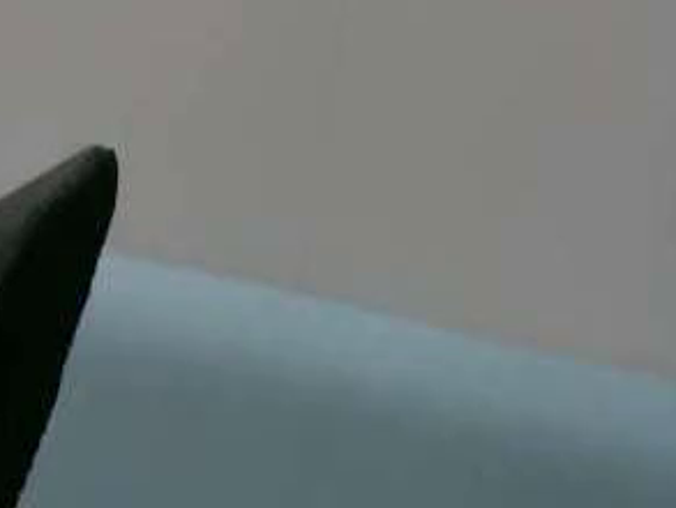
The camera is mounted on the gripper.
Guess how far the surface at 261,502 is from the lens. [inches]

Approx. 21.9 in

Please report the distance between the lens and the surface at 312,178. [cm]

Approx. 59.0 cm

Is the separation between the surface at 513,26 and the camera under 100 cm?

Yes

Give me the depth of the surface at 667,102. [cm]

Approx. 62.5 cm

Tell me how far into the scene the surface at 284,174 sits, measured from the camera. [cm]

Approx. 58.6 cm

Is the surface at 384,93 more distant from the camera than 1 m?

No

